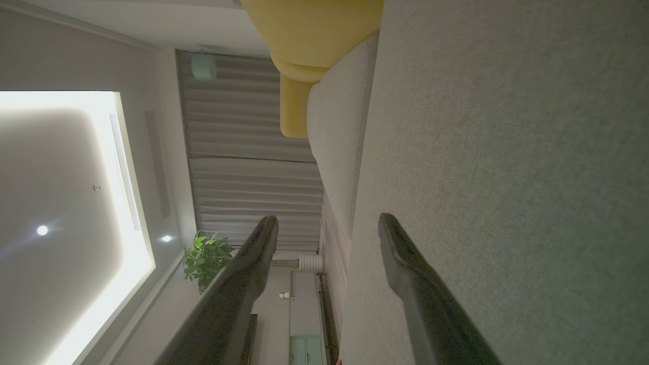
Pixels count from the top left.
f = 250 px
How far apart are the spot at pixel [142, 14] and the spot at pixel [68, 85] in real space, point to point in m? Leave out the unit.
0.99
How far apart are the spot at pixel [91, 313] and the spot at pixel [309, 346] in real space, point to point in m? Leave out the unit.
2.16
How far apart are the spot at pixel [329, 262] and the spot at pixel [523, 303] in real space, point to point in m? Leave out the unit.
3.18
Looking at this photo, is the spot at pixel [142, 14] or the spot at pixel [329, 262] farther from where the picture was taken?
spot at pixel [329, 262]
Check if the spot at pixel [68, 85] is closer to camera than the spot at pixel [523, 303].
no
